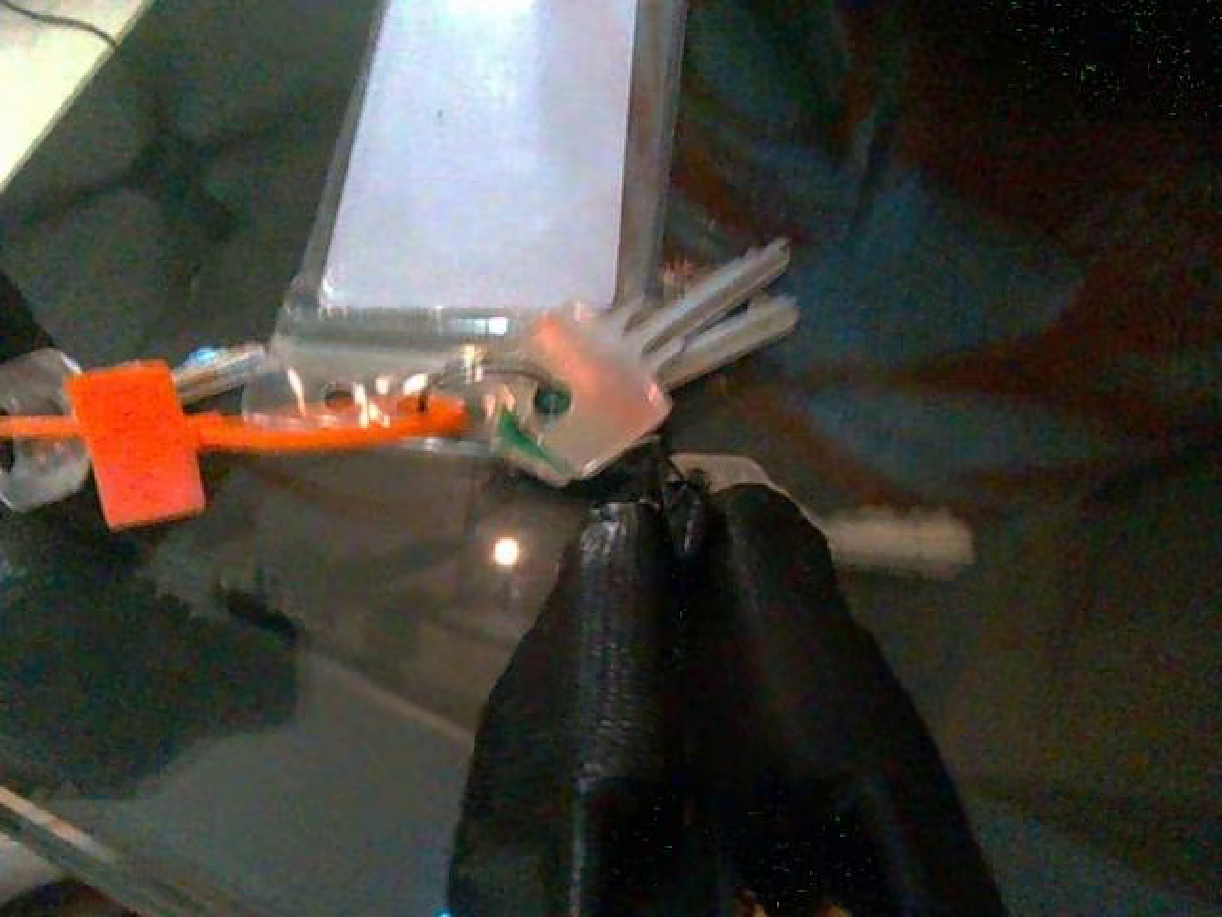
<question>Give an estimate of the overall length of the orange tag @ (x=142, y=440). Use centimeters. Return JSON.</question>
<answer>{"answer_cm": 2.4}</answer>
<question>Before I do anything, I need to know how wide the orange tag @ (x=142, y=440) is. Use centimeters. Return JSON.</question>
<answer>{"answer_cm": 1.5}</answer>
